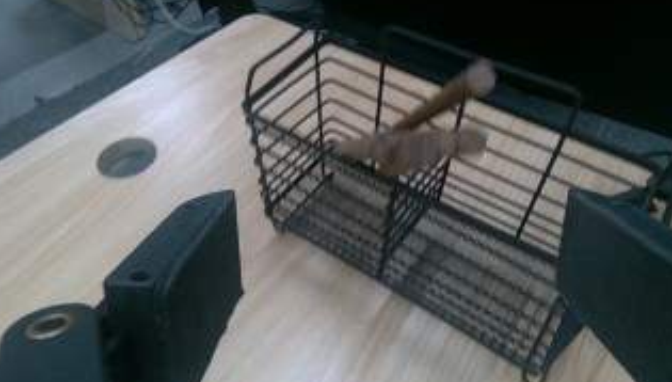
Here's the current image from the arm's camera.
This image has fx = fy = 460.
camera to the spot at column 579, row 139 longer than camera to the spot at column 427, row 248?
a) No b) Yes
a
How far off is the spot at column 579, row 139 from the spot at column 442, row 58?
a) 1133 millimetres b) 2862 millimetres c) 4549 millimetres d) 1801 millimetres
a
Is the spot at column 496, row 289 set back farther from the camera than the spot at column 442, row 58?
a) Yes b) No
b
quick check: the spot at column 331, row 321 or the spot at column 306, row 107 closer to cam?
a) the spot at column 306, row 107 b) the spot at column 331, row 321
b
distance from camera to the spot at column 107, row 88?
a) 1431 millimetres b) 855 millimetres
a
